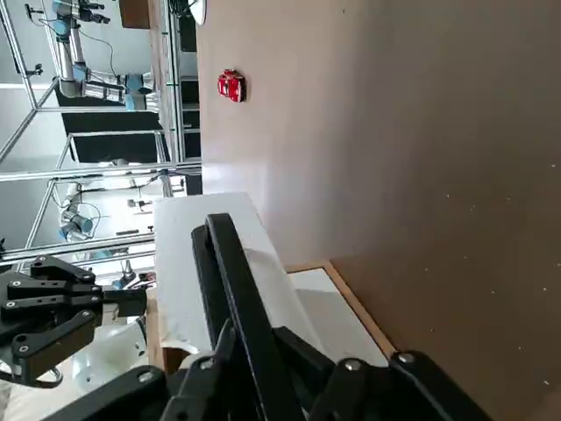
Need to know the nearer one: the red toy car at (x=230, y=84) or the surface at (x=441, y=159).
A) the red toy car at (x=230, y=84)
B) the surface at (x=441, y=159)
B
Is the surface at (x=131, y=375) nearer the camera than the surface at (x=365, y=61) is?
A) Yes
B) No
A
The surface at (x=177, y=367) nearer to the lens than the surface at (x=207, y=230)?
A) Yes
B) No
A
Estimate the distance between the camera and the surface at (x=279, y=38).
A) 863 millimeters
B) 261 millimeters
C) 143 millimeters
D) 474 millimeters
D
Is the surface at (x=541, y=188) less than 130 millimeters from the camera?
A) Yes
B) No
B
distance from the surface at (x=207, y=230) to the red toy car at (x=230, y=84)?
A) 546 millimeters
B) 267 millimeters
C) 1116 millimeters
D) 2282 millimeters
A
